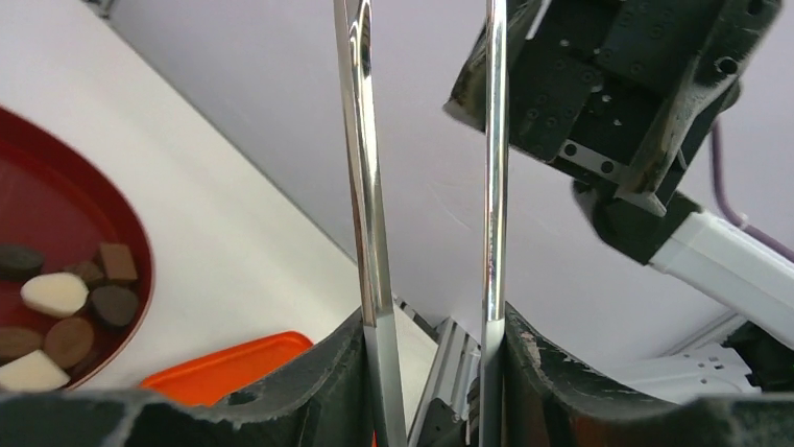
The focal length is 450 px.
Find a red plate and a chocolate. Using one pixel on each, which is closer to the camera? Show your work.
Red plate: pixel (62, 211), depth ~ 37.1 cm
Chocolate: pixel (19, 261), depth ~ 30.8 cm
Compare the depths: 30.8 < 37.1
Answer: chocolate
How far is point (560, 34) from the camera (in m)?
0.218
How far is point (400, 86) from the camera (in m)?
0.660
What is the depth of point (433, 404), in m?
0.565
